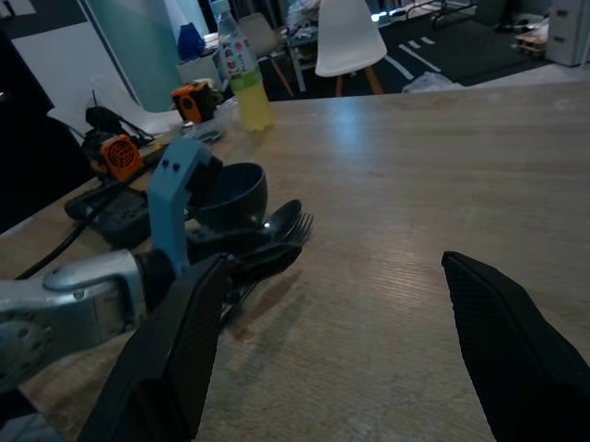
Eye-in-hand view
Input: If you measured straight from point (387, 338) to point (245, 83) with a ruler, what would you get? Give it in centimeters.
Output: around 49.5 centimeters
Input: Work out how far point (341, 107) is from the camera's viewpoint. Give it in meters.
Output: around 0.678 meters
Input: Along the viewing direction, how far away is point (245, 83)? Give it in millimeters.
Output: around 624 millimeters
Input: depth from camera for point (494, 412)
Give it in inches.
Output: around 3.1 inches
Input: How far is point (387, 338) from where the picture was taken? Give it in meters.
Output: around 0.264 meters
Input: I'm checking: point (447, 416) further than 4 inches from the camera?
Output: yes
